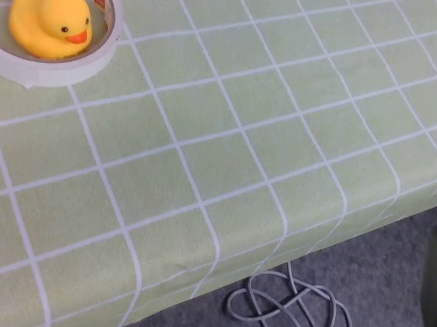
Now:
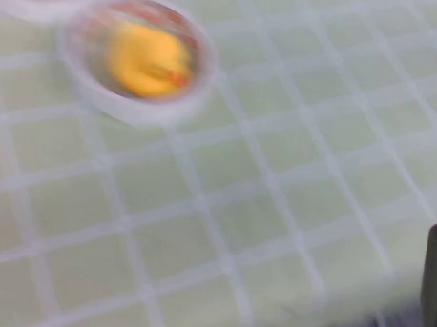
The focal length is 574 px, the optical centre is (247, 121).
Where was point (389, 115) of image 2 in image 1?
[301, 81]
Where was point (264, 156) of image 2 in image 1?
[169, 119]
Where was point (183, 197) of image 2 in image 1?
[81, 159]
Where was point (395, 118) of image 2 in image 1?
[306, 84]
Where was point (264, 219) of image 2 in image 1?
[164, 182]
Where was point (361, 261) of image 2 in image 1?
[259, 223]
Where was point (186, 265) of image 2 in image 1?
[79, 227]
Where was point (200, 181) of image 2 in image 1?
[100, 143]
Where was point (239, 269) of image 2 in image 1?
[134, 230]
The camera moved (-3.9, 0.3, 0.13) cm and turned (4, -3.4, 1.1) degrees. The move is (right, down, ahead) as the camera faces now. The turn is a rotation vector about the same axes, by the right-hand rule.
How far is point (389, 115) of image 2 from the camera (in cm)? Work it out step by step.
Match in image 1: (301, 81)
Lens distortion: small
Corrected for the turn = (301, 81) rotated by (-4, 3.4, -1.1) degrees = (335, 120)
Shift in x = 335 - 389 = -54 px
Pixels from centre = 335 - 247 = 88 px
Depth = (focal length · move right - pixels from centre · move ahead) / shift = (574 · (-3.9) - 88 · 0.13) / (-54) = (-2238.6 - 11.44) / (-54) = -2250.04 / (-54) = 41.7 cm
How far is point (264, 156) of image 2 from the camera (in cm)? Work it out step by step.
Match in image 1: (169, 119)
Lens distortion: small
Corrected for the turn = (169, 119) rotated by (-4, 3.4, -1.1) degrees = (204, 160)
Shift in x = 204 - 264 = -60 px
Pixels from centre = 204 - 247 = -43 px
Depth = (focal length · move right - pixels from centre · move ahead) / shift = (574 · (-3.9) - (-43) · 0.13) / (-60) = (-2238.6 - (-5.59)) / (-60) = -2233.01 / (-60) = 37.2 cm
